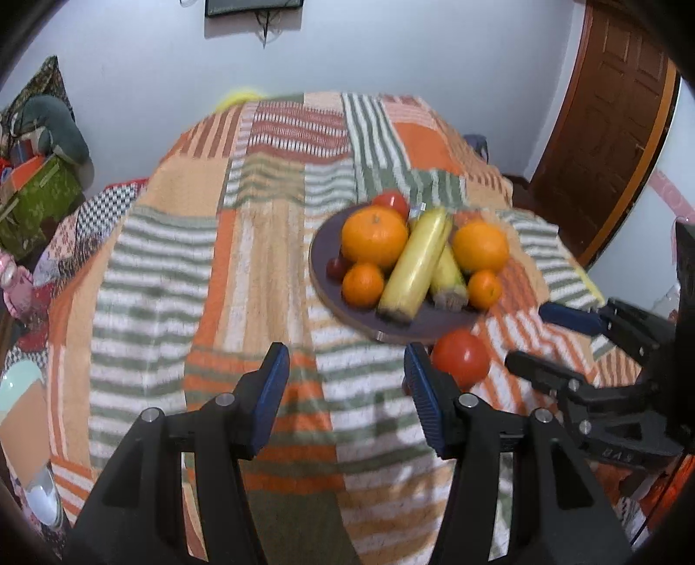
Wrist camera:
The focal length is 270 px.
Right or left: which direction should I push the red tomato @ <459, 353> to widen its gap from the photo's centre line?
Right
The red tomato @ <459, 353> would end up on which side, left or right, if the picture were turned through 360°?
Right
